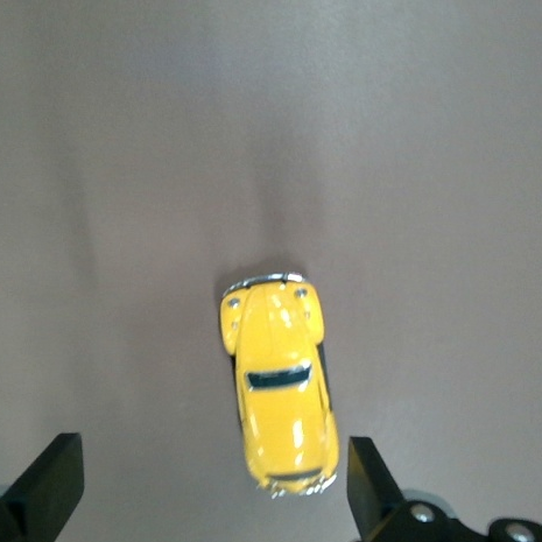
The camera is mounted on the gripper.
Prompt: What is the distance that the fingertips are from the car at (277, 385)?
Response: 4.0 centimeters

